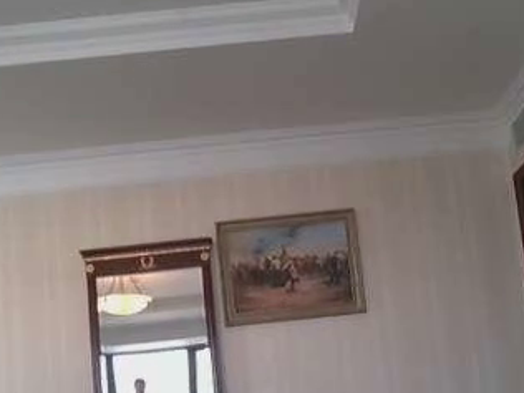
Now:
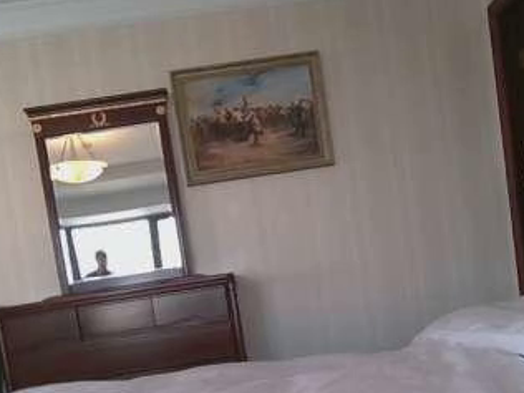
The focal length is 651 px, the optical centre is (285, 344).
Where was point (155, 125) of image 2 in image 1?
[198, 269]
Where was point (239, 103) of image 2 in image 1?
[278, 252]
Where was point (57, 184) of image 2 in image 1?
[103, 315]
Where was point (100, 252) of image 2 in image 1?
[139, 380]
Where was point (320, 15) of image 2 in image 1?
[357, 178]
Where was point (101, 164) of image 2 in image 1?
[147, 298]
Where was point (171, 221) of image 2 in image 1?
[208, 356]
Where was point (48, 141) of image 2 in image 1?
[99, 279]
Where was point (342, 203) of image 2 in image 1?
[373, 348]
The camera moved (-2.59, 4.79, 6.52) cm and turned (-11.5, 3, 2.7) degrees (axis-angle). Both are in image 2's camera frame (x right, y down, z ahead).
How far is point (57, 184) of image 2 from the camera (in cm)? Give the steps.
Match in image 1: (103, 315)
Lens distortion: small
Corrected for the turn = (103, 315) rotated by (11.5, -3, -2.7) degrees = (55, 189)
Shift in y = 189 − 184 = 5 px, too small to triangulate
Depth ≈ 341.6 cm
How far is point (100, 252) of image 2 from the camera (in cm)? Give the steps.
Match in image 1: (139, 380)
Lens distortion: small
Corrected for the turn = (139, 380) rotated by (11.5, -3, -2.7) degrees = (100, 256)
Shift in y = 256 − 252 = 4 px, too small to triangulate
Depth ≈ 346.9 cm
